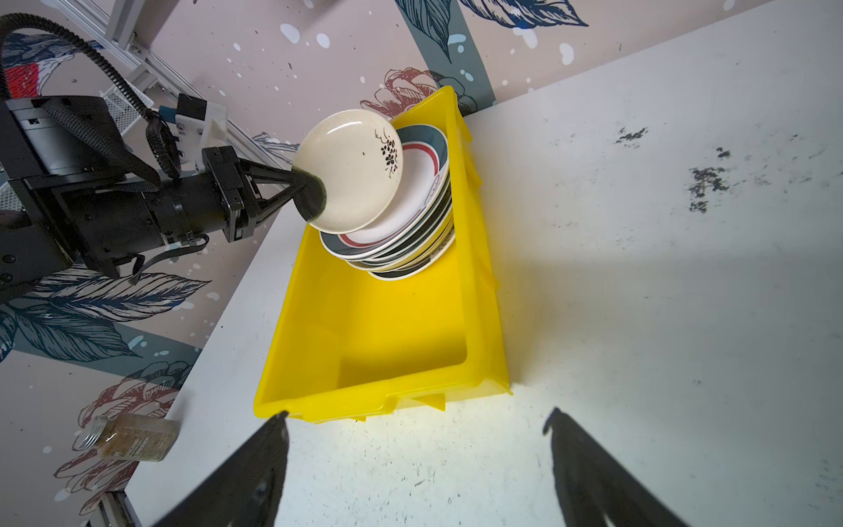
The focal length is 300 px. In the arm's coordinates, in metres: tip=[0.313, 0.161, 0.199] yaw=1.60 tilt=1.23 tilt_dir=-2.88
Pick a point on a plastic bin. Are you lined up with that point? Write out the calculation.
Plastic bin: at (365, 347)
Where the gripper would land, going straight down: (555, 479)
Offset right in the picture: about -0.193 m
Offset up in the picture: about 0.139 m
Picture right, in the arm's axes = (cos(yaw), sin(yaw)) = (cos(1.60), sin(1.60)) = (-0.029, 1.000)
Picture up, in the arm's axes = (-sin(yaw), cos(yaw)) = (-1.000, -0.029)
Move = offset right * picture right + offset up * picture up = -0.193 * (-0.029, 1.000) + 0.139 * (-1.000, -0.029) = (-0.133, -0.197) m
New position = tip + move = (0.313, 0.161) + (-0.133, -0.197) = (0.180, -0.036) m
Length of the move = sqrt((-0.133)^2 + (-0.197)^2) = 0.238 m
Lined up (within 0.02 m)? 0.238 >= 0.02, so no
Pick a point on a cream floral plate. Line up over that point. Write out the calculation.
Cream floral plate: at (351, 168)
Where the gripper would land, going straight down: (555, 479)
Offset right in the picture: about -0.137 m
Offset up in the picture: about 0.310 m
Picture right, in the arm's axes = (cos(yaw), sin(yaw)) = (cos(1.60), sin(1.60)) = (-0.029, 1.000)
Picture up, in the arm's axes = (-sin(yaw), cos(yaw)) = (-1.000, -0.029)
Move = offset right * picture right + offset up * picture up = -0.137 * (-0.029, 1.000) + 0.310 * (-1.000, -0.029) = (-0.306, -0.146) m
New position = tip + move = (0.313, 0.161) + (-0.306, -0.146) = (0.007, 0.015) m
Length of the move = sqrt((-0.306)^2 + (-0.146)^2) = 0.339 m
Already lined up (within 0.02 m)? 0.339 >= 0.02, so no
